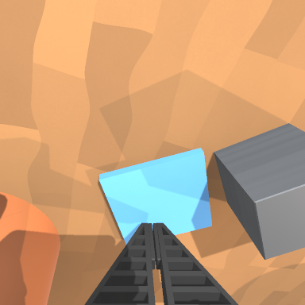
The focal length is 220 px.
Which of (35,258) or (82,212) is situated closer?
(35,258)

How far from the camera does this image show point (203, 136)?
0.108m

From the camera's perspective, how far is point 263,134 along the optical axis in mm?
110

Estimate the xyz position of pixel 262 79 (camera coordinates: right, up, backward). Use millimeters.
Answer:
(46, 31, -98)

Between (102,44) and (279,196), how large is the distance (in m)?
0.083

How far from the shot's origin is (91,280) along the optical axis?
0.150m

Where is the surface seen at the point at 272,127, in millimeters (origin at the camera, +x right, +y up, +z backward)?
(56, 12, -111)

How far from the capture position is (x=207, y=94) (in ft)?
0.321

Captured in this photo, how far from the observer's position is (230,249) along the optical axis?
0.506ft

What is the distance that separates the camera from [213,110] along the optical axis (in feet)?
0.334

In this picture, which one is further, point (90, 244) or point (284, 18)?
point (90, 244)

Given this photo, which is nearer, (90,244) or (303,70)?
(303,70)

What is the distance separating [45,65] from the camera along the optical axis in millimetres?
81

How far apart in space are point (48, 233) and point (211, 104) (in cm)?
10.3

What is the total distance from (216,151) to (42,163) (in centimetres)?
8.4

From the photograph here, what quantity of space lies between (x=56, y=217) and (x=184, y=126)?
8.3 centimetres

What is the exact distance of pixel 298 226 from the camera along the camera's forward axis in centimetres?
9.2
